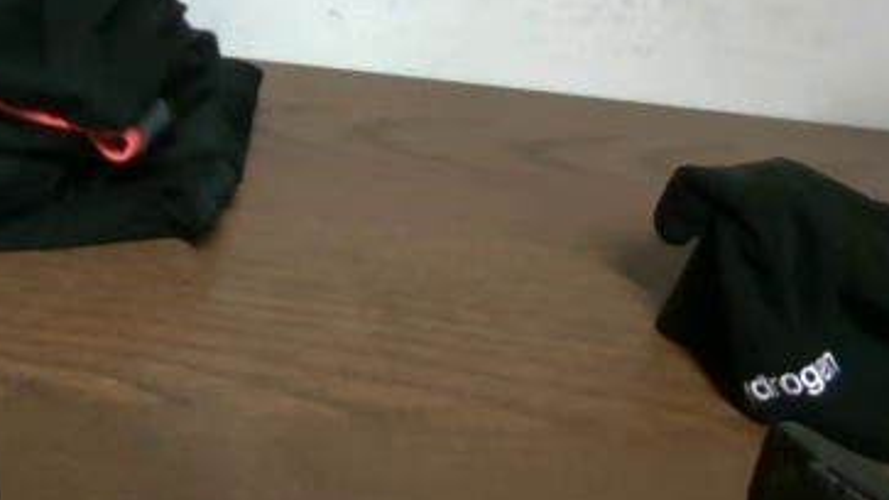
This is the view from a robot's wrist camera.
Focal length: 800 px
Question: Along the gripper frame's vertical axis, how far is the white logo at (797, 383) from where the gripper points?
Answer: down: 15.0 cm

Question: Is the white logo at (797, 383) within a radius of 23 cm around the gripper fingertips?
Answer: no

